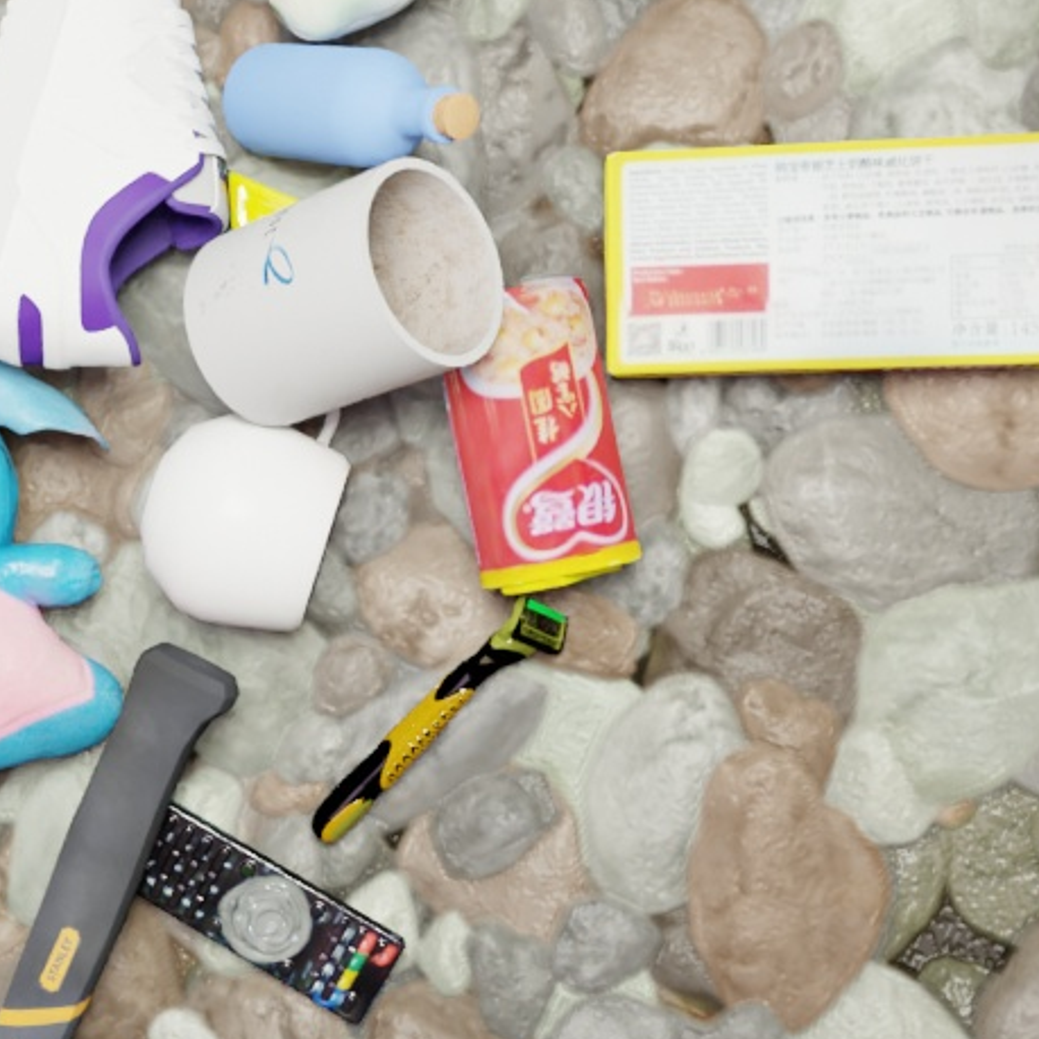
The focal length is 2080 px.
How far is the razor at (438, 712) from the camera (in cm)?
88.8
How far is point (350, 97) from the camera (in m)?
0.824
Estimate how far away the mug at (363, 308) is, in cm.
83.6
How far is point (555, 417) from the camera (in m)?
0.827
